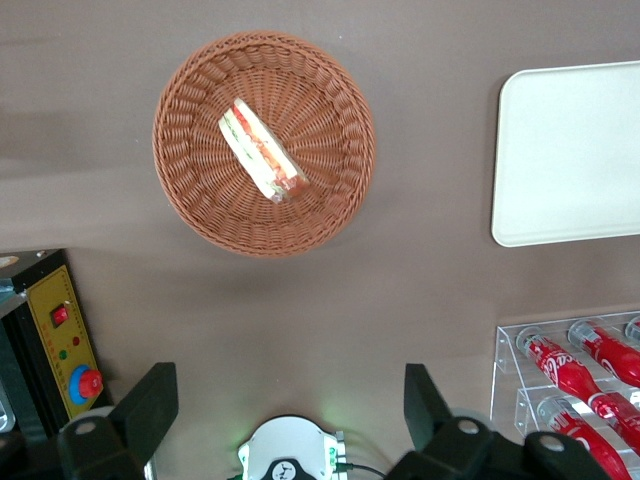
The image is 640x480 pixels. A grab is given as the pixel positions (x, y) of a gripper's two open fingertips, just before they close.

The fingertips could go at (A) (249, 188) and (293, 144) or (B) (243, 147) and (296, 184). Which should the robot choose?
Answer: A

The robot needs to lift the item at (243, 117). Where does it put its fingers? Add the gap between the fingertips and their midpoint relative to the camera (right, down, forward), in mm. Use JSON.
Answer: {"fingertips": [[238, 171], [281, 132]], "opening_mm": 73, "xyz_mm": [-79, -117, 486]}

